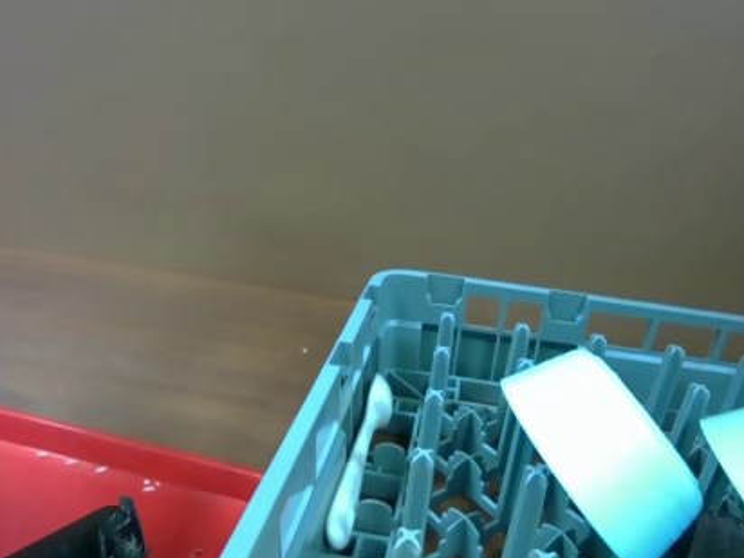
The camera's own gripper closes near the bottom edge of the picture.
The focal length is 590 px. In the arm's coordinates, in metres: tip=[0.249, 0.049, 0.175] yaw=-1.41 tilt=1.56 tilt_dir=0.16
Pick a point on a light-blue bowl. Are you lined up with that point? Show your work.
Light-blue bowl: pixel (600, 454)
Spot straight below the gripper: below the image
Error right in the image ≈ 0.091 m
Error up in the image ≈ 0.140 m
Image right, in the arm's axes = (cos(yaw), sin(yaw)) = (cos(-1.41), sin(-1.41)) = (0.160, -0.987)
Image up, in the arm's axes = (-sin(yaw), cos(yaw)) = (0.987, 0.160)
Move = error right × image right + error up × image up = 0.091 × (0.160, -0.987) + 0.140 × (0.987, 0.160) = (0.153, -0.067) m
Goal = tip + move = (0.249, 0.049) + (0.153, -0.067) = (0.402, -0.018) m
Distance to move = √(0.153² + (-0.067)²) = 0.167 m
Lined up (within 0.02 m)? 0.167 ≥ 0.02, so no
